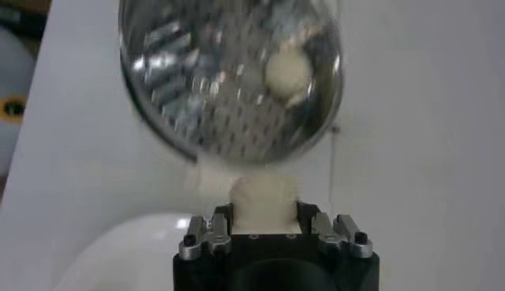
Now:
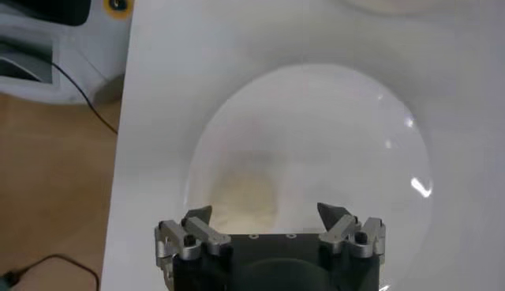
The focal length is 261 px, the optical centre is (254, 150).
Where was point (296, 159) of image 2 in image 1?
[145, 280]
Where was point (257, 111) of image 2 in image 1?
[111, 250]
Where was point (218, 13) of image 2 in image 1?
[83, 178]
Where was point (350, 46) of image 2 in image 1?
[188, 191]
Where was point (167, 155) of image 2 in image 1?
out of view
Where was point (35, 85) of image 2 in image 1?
out of view
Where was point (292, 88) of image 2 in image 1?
[138, 230]
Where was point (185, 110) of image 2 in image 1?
[50, 255]
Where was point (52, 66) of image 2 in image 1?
out of view
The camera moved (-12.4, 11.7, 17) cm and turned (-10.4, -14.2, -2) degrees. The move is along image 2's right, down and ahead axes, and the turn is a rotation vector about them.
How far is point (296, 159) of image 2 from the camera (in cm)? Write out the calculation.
Match in image 1: (145, 280)
Lens distortion: small
Corrected for the turn = (145, 280) rotated by (10.4, 14.2, 2) degrees = (217, 216)
Shift in x = 217 − 296 = -79 px
Pixels from centre = 217 − 254 = -37 px
Depth = (focal length × move right − pixels from centre × move ahead) ÷ shift = (261 × (-12.4) − (-37) × 17) ÷ (-79) = (-3236.4 − (-629)) ÷ (-79) = -2607.4 ÷ (-79) = 33.0 cm
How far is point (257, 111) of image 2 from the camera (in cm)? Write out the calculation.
Match in image 1: (111, 250)
Lens distortion: small
Corrected for the turn = (111, 250) rotated by (10.4, 14.2, 2) degrees = (189, 189)
Shift in y = 189 − 111 = 78 px
Pixels from centre = 189 − 150 = 39 px
Depth = (focal length × move down − pixels from centre × move ahead) ÷ shift = (261 × 11.7 − 39 × 17) ÷ 78 = (3053.7 − 663) ÷ 78 = 2390.7 ÷ 78 = 30.6 cm
